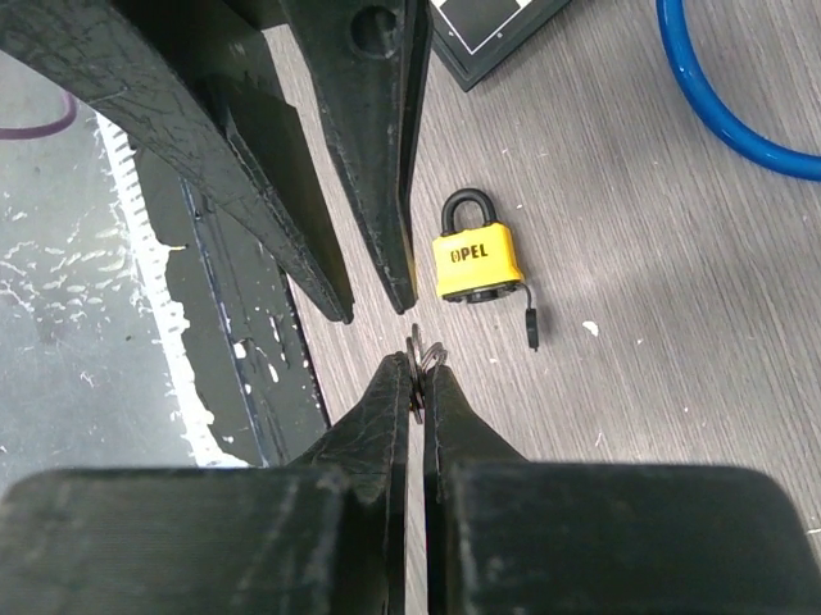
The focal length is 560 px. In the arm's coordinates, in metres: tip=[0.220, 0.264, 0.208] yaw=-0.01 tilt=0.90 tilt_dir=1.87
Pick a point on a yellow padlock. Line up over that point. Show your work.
Yellow padlock: pixel (479, 276)
Going straight down, the gripper lands at: (537, 328)
Offset right in the image ≈ -0.032 m
Offset up in the image ≈ 0.030 m
Image right, in the arm's axes = (cos(yaw), sin(yaw)) = (cos(-0.01), sin(-0.01)) = (1.000, -0.010)
Image up, in the arm's axes = (-sin(yaw), cos(yaw)) = (0.010, 1.000)
Move = offset right · image right + offset up · image up = -0.032 · (1.000, -0.010) + 0.030 · (0.010, 1.000) = (-0.032, 0.030) m
Goal = tip + move = (0.220, 0.264) + (-0.032, 0.030) = (0.188, 0.294) m
Length of the move = √((-0.032)² + 0.030²) = 0.044 m
Lined up already (within 0.02 m)? 0.044 ≥ 0.02, so no
